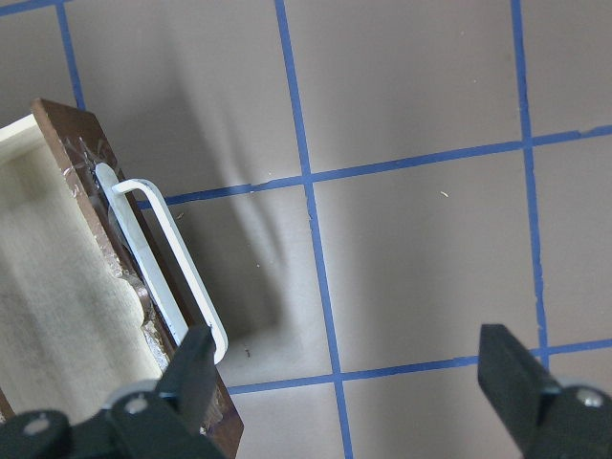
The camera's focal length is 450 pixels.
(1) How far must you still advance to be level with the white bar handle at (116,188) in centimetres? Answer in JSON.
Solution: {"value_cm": 20.2}
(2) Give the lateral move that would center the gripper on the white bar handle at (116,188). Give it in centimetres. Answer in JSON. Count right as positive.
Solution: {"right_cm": -17.3}
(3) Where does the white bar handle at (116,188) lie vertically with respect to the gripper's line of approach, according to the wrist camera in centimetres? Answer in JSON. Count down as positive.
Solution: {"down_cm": -2.8}
